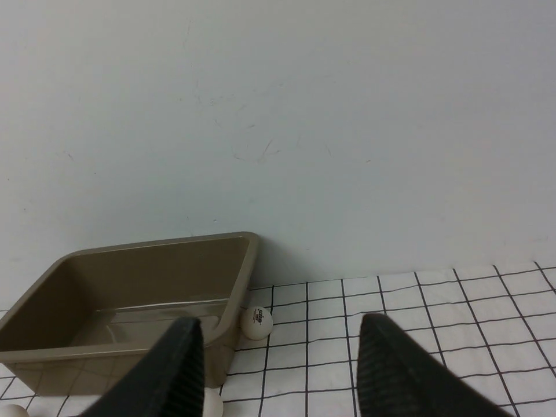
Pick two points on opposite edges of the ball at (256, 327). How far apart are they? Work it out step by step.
Actual size ≈ 3.9 cm
Opposite edges: (256, 307), (256, 339)
Size in pixels = 339 − 307 = 32 px
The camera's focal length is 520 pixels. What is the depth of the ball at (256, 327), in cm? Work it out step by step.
Depth = focal length × actual size ÷ size in pixels = 520 × 3.9 ÷ 32 = 63.4 cm
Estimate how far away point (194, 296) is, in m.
0.753
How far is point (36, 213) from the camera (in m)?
0.745
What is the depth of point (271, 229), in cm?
70.3
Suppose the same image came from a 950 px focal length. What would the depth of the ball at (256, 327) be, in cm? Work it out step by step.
Depth = focal length × actual size ÷ size in pixels = 950 × 3.9 ÷ 32 = 115.8 cm
